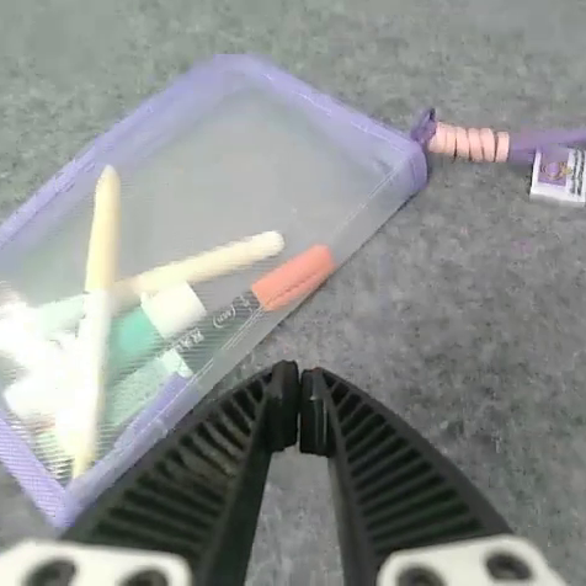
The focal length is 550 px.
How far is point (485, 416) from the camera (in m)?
0.231
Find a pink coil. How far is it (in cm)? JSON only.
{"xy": [469, 143], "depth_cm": 29.7}
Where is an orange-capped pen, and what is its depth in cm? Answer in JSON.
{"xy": [292, 276], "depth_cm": 24.9}
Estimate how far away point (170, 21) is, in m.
0.363
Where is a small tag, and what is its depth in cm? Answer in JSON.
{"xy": [559, 176], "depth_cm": 29.5}
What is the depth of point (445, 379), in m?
0.239
